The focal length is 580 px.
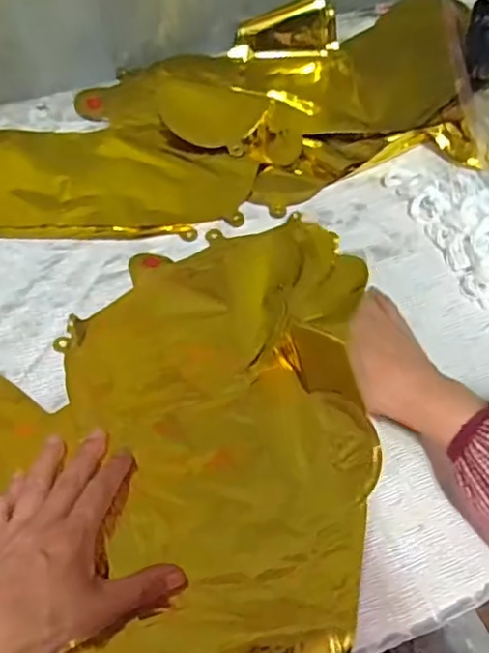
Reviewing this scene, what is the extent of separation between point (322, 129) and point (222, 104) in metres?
0.105

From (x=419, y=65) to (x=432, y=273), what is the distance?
11.52 inches

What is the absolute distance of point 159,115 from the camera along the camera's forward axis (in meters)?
0.617

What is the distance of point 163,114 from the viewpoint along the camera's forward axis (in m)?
0.618

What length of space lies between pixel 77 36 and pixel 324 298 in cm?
37.0

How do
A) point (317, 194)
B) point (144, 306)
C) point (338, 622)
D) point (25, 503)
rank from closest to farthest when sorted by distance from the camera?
point (338, 622) → point (25, 503) → point (144, 306) → point (317, 194)

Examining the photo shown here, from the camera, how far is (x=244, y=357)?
46.1 cm

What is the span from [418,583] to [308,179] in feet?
1.270

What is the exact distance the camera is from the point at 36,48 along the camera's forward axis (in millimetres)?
595

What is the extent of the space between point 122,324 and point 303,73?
383 mm

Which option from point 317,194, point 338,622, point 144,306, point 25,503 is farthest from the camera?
point 317,194

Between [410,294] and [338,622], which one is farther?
[410,294]

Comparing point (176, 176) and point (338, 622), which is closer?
point (338, 622)

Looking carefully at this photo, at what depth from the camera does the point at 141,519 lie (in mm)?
389

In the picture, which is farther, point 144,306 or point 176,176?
point 176,176

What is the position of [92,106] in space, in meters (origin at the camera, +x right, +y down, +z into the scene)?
(-0.151, -0.215, 0.618)

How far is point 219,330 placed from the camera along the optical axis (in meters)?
0.478

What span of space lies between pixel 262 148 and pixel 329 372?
0.893 ft

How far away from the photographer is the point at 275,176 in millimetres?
579

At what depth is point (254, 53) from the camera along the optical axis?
2.202ft

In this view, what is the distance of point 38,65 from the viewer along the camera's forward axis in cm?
60.5

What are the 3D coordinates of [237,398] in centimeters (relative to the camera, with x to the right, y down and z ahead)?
(-0.5, 5.6, 44.0)

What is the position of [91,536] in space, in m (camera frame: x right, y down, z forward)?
(-0.097, 0.133, 0.354)
